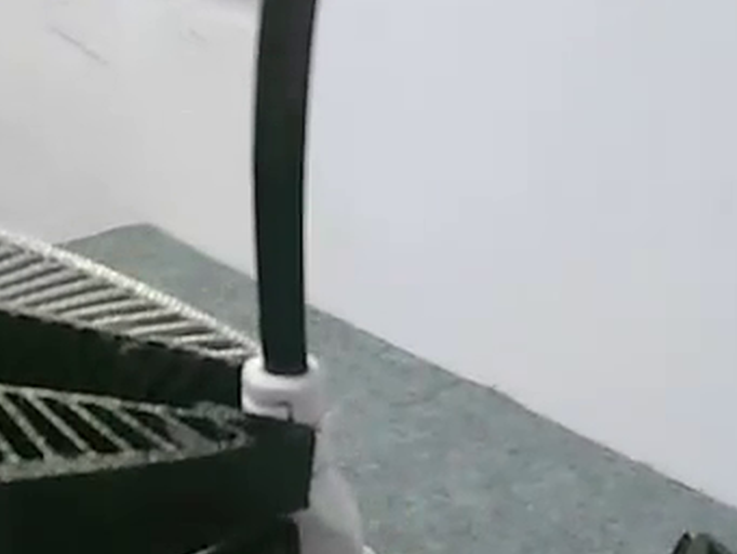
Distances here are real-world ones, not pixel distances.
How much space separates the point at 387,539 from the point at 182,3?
47.7 centimetres

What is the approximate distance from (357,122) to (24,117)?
432mm

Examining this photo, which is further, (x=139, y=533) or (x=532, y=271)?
(x=532, y=271)

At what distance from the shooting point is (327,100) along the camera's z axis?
2.282 ft

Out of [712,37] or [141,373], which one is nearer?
[141,373]

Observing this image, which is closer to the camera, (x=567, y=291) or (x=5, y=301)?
(x=5, y=301)

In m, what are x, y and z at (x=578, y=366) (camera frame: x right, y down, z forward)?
(0.131, 0.056, 0.603)

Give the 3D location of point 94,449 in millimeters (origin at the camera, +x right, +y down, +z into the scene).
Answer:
(-30, 19, 105)

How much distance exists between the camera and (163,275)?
76.1 cm

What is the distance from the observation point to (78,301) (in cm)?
13.0

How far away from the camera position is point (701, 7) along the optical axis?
0.51 metres

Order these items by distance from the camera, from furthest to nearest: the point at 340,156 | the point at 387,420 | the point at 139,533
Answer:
the point at 340,156 > the point at 387,420 > the point at 139,533

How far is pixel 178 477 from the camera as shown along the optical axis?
0.10 m

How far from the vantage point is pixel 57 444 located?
10.3 cm

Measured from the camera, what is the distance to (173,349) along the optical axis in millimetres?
124

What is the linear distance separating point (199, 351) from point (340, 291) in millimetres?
601

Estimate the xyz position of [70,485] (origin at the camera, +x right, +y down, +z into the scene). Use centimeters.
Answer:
(-3.0, 2.1, 9.6)

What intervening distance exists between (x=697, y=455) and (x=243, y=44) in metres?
0.43

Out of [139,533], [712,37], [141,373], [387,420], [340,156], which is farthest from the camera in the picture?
[340,156]

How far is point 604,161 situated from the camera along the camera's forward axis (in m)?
0.56

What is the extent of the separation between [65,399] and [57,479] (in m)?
0.02

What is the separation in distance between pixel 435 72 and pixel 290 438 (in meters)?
0.54

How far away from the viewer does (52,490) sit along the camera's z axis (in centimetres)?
9.5
